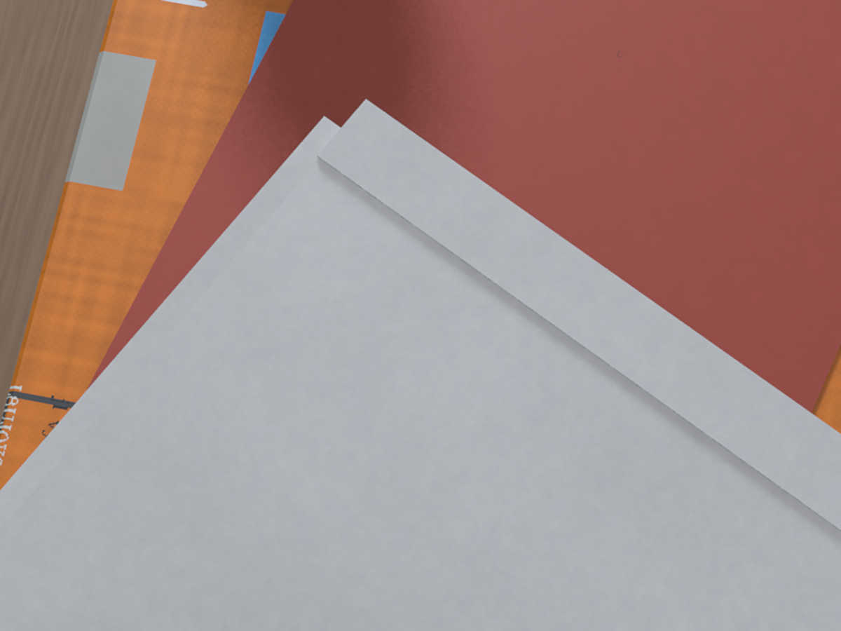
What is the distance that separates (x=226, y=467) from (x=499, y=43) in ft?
1.95

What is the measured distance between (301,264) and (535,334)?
3.7cm

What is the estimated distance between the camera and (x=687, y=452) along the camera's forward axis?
385 millimetres

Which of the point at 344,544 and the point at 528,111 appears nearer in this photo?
the point at 344,544

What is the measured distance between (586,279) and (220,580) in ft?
0.24

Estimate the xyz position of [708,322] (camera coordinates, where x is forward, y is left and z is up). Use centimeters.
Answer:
(92.4, -10.2, -0.3)

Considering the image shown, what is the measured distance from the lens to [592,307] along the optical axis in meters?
0.39

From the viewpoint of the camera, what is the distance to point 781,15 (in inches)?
38.06

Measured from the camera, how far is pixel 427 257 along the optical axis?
0.40 metres

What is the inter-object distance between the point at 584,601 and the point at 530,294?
0.05 meters

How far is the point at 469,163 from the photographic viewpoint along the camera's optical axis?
947 mm

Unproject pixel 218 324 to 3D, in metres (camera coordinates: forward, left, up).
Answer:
(0.393, 0.031, -0.001)

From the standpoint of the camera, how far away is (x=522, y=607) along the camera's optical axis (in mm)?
377

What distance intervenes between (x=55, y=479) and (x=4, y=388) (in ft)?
5.08

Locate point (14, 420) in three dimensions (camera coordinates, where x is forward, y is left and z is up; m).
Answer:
(0.916, 0.143, -0.037)

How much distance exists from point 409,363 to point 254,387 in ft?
0.08

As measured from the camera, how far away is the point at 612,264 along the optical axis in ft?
3.06

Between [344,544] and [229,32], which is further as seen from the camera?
[229,32]

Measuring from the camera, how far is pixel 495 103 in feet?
3.13

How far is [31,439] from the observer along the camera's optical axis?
914mm
